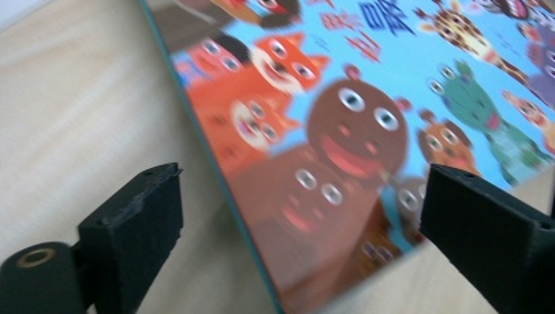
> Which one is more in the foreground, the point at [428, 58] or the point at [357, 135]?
The point at [357, 135]
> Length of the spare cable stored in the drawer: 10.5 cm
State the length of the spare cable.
The spare cable is 10.5 cm long.
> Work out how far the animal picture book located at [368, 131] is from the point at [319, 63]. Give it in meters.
0.036 metres
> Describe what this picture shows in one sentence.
A colourful book or board covered in cartoon animals lies on a pale wood-look surface, with two black gripper fingers in the foreground.
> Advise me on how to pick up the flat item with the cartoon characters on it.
Grip it gently by its edges so the printed cover doesn't get scratched or bent.
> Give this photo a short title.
Gripper Over Cartoon Animals
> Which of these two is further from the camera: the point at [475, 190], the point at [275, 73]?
The point at [275, 73]
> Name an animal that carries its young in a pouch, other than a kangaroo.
A wombat carries its young in a pouch.
